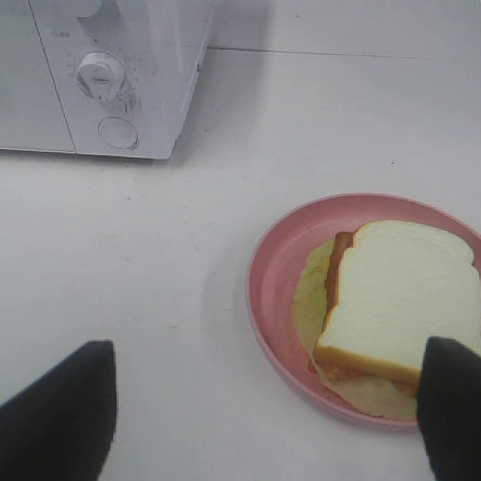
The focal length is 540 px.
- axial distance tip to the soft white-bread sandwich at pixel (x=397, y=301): 24 centimeters
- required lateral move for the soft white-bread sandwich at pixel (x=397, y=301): Right
